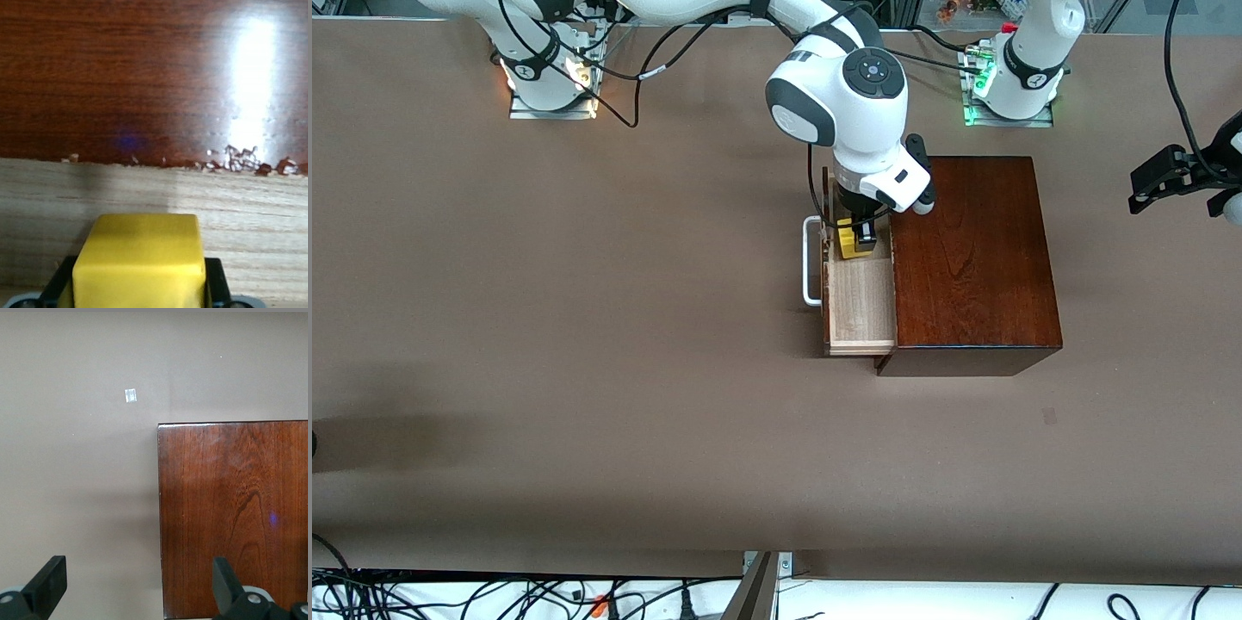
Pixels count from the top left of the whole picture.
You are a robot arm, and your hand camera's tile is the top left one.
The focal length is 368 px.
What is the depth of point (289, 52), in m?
0.129
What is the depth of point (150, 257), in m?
0.139
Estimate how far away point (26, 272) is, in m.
0.216
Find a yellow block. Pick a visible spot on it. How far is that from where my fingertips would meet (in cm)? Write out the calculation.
Where the fingertips would meet: pixel (145, 278), depth ≈ 16.4 cm
Yellow block: pixel (137, 295), depth ≈ 13.3 cm
Forward = object depth − fingertip depth = 13.3 − 16.4 = -3.1 cm
Right of the fingertips ≈ -0.1 cm
Down from the fingertips ≈ -0.5 cm
Straight-line distance = √(forward² + right² + down²) = √((-3.1)² + (-0.1)² + (-0.5)²) = 3.1 cm
